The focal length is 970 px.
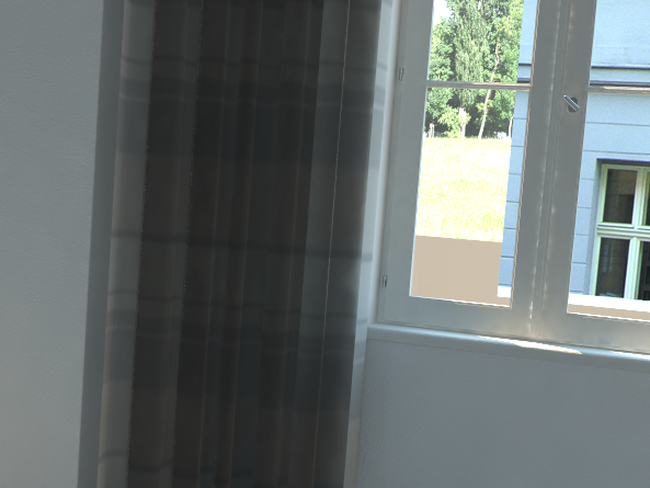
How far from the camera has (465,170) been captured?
2.69m

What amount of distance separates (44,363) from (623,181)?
173cm

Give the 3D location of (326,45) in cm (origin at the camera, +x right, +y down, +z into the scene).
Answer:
(0, -52, 257)

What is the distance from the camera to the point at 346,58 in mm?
2637

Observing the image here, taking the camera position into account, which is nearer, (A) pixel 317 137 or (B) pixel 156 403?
(A) pixel 317 137

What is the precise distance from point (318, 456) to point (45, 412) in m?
0.85

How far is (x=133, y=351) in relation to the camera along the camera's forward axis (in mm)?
2907

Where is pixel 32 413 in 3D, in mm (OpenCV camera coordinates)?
(-875, 509, 2913)

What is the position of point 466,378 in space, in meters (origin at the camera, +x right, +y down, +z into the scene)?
(0.38, 0.36, 2.59)

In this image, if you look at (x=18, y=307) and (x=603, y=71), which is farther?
(x=18, y=307)

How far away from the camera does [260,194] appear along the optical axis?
2.76 meters

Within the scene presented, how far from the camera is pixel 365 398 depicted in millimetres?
2684

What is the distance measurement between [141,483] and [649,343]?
57.5 inches

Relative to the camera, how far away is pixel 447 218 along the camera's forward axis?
2.71 meters

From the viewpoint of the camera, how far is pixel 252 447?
2.79m

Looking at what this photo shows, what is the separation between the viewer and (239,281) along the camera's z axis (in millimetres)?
2672

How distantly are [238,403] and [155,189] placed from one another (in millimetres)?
649

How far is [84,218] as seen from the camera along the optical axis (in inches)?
112

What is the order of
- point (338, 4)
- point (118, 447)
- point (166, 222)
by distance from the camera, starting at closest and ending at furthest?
point (338, 4), point (166, 222), point (118, 447)

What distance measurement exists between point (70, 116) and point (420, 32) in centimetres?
103

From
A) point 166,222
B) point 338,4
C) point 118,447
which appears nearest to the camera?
point 338,4

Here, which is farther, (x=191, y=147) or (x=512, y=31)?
(x=191, y=147)

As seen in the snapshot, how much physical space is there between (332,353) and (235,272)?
0.35 metres
